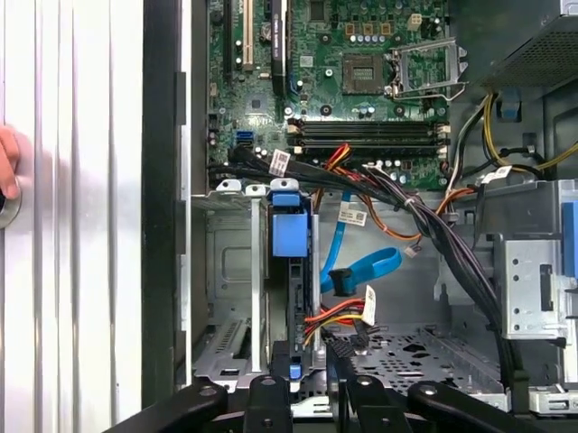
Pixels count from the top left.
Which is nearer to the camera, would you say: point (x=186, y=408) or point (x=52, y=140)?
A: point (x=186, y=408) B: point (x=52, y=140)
A: point (x=186, y=408)
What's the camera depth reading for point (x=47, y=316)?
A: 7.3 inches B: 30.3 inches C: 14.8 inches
C: 14.8 inches
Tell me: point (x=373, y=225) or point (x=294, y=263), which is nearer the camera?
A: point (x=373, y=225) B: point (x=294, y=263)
B: point (x=294, y=263)
